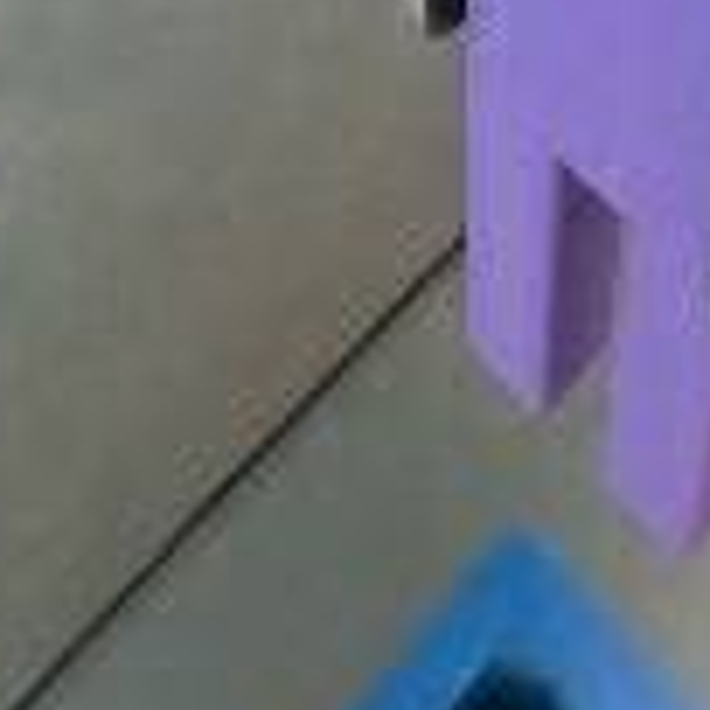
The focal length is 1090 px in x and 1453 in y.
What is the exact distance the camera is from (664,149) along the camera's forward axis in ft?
0.483

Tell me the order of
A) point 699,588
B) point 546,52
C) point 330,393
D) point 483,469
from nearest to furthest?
1. point 546,52
2. point 699,588
3. point 483,469
4. point 330,393

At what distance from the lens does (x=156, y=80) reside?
1.464ft

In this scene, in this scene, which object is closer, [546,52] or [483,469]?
[546,52]

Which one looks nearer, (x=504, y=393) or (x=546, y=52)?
(x=546, y=52)

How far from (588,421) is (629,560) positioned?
53 mm

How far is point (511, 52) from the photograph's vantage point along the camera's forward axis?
0.159m

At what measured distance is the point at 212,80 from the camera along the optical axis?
45.5cm

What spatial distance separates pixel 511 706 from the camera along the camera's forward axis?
379 millimetres

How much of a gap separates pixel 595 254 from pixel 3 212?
29.9cm

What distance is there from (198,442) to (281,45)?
5.04 inches

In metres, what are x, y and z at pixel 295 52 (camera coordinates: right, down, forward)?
(-0.024, -0.096, 0.469)

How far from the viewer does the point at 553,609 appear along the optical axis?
0.367m

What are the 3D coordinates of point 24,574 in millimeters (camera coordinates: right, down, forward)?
(-120, 61, 430)

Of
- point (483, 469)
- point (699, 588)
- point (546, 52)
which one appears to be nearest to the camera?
point (546, 52)

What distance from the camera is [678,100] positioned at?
0.462 feet

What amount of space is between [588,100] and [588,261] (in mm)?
29

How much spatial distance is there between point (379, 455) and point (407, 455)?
0.038ft

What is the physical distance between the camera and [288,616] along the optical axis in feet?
1.436

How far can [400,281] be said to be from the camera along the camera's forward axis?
49.3 centimetres

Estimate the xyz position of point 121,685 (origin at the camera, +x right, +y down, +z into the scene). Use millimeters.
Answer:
(-86, 94, 434)

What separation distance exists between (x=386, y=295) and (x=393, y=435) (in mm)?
50
